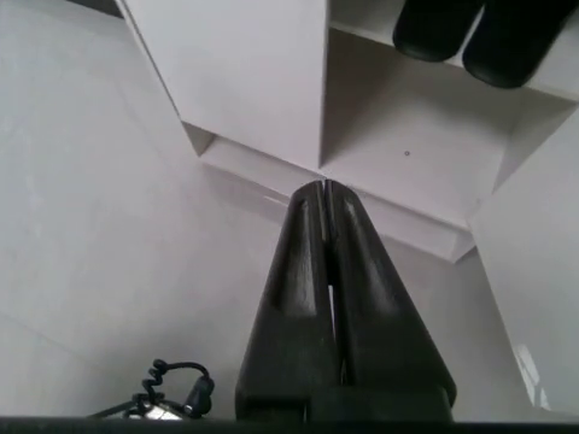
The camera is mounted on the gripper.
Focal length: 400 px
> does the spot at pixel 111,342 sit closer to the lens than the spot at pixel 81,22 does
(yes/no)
yes
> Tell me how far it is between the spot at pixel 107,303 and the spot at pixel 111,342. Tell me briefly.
Straight line: 78 millimetres.
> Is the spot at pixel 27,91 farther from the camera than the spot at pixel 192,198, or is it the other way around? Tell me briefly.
It would be the spot at pixel 27,91.
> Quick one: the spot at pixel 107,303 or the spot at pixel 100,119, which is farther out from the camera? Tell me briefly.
The more distant is the spot at pixel 100,119.
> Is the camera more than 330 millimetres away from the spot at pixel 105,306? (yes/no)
yes
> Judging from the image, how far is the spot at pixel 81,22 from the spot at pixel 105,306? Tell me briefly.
About 760 millimetres apart.
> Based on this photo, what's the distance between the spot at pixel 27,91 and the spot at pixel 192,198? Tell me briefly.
I get 573 millimetres.
